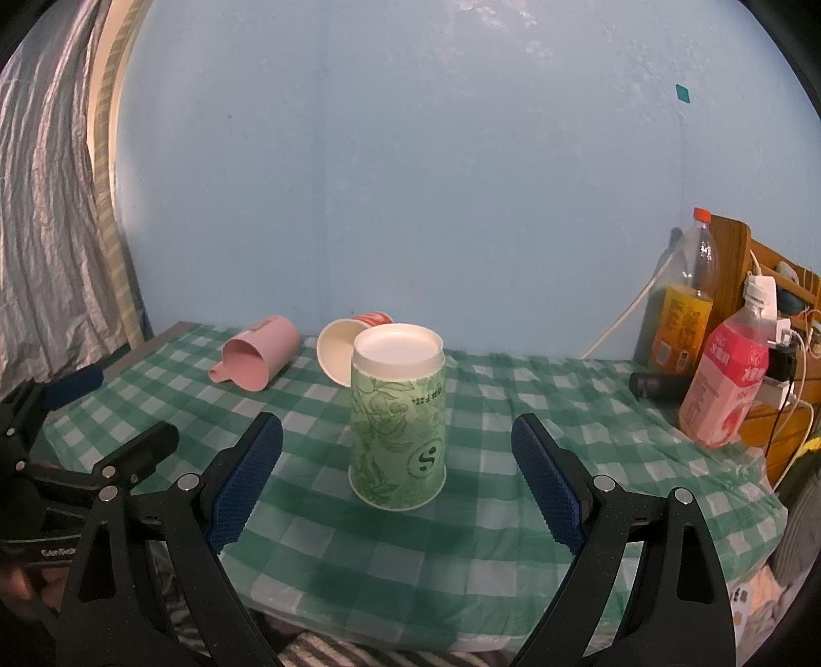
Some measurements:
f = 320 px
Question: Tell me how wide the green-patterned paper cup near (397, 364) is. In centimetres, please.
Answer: About 6.2 centimetres.

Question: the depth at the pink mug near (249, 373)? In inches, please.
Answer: About 15.1 inches.

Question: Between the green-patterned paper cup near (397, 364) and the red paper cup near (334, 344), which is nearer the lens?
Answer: The green-patterned paper cup.

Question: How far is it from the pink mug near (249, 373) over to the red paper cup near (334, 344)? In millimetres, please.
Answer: About 123 millimetres.

